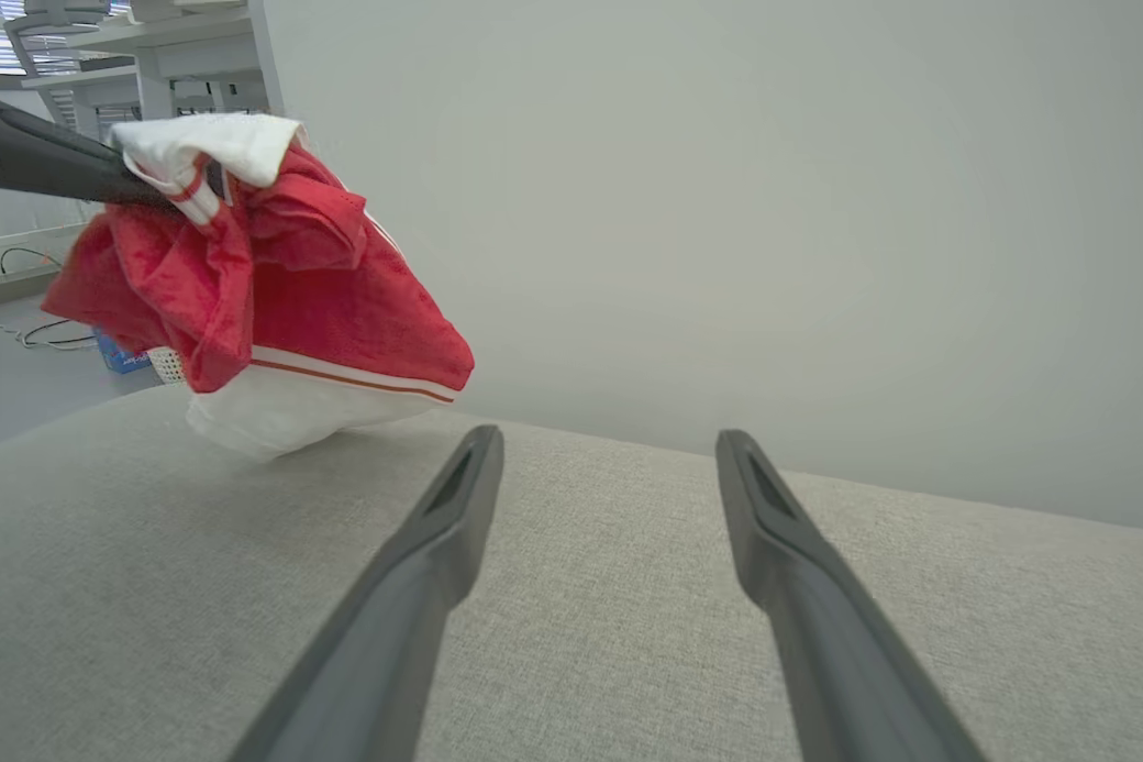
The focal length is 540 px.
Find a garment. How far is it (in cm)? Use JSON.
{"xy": [283, 297], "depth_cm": 27.8}
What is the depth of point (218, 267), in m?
0.232
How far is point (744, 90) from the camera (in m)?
0.473
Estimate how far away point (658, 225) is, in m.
0.552
